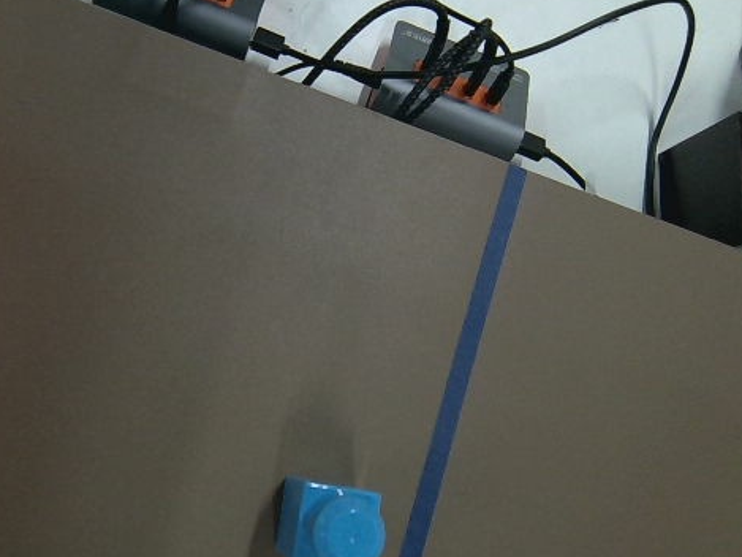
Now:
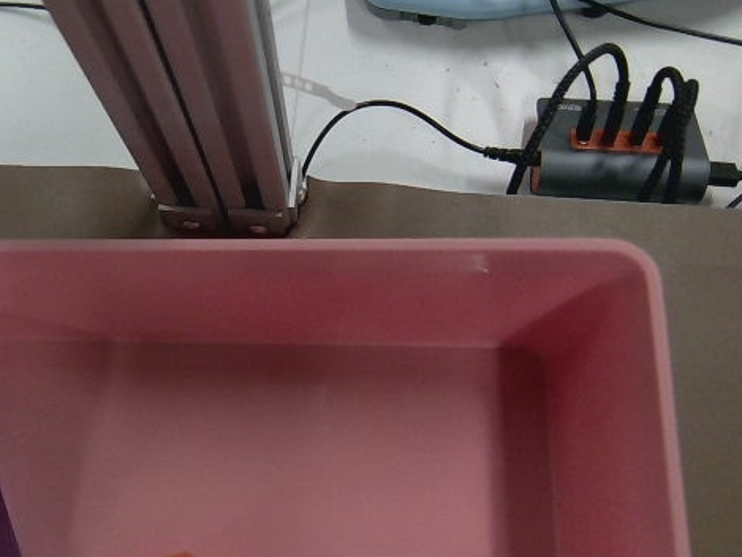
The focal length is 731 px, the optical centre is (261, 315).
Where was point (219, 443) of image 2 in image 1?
out of view
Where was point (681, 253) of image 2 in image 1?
[125, 68]
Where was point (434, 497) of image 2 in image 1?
out of view
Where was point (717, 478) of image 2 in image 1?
[72, 278]
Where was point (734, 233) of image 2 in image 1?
[182, 63]
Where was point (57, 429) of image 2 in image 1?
out of view
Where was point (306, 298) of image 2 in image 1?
out of view
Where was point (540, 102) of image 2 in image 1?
out of view
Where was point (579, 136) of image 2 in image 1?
out of view
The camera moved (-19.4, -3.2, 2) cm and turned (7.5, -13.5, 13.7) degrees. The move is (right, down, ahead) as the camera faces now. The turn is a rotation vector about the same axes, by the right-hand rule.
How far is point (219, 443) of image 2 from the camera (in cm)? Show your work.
In image 1: out of view, so can't triangulate
Depth ≈ 33.3 cm
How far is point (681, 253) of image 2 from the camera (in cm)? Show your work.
In image 1: (125, 68)
Lens distortion: small
Corrected for the turn = (125, 68) rotated by (-7.5, 13.5, -13.7) degrees = (259, 191)
Disparity in x = 259 - 681 = -422 px
Pixels from centre = 259 - 261 = -2 px
Depth = (focal length * move right - pixels from centre * move ahead) / disparity = (731 * (-19.4) - (-2) * 2) / (-422) = (-14181.4 - (-4)) / (-422) = -14177.4 / (-422) = 33.6 cm
